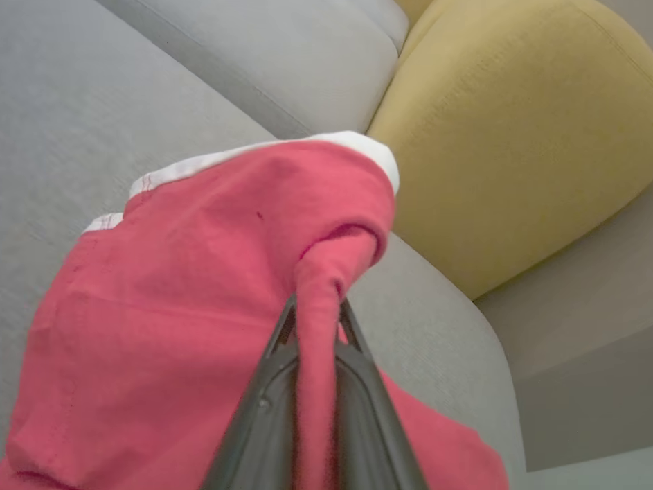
Find the distance between pixel (170, 211) and pixel (114, 57). (in cm) 25.8 centimeters
Find the distance between pixel (590, 85) and pixel (164, 215). (in cm) 47.0 centimeters
Find the distance between pixel (87, 409) and pixel (79, 246). (in cm) 9.0 centimeters
At what distance from the camera does pixel (114, 57) appear in cm? 31.1 centimeters
Camera-to-pixel (590, 85) range in cm? 39.6 centimeters
How much more depth does pixel (450, 233) have than pixel (79, 246) in cm? 36.3 centimeters
Less than 29 centimeters from the camera: is that where pixel (170, 211) is? Yes or no? yes
I'd like the distance from the camera to pixel (87, 409). (in cm) 11.1 centimeters
